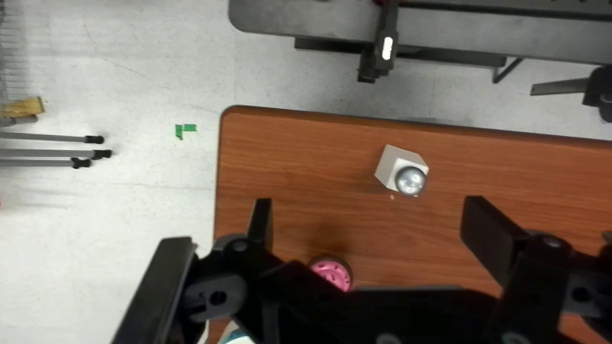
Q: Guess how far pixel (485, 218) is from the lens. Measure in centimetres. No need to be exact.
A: 14 cm
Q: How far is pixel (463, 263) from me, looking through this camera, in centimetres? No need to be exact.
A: 38 cm
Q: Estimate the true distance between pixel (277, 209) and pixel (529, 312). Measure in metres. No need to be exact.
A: 0.32 m
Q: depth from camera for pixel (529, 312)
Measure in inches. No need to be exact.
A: 3 in
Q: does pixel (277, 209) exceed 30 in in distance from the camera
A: No
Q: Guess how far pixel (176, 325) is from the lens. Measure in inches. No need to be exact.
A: 3 in
